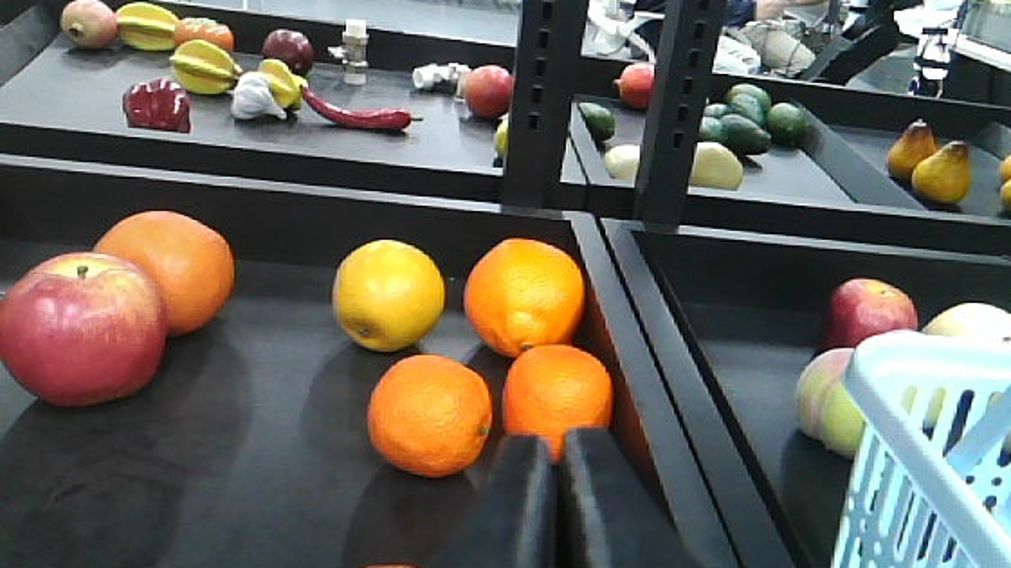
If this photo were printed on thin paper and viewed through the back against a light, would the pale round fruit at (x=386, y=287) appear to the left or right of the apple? left
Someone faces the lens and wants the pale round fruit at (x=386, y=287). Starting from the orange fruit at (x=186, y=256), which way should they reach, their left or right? left
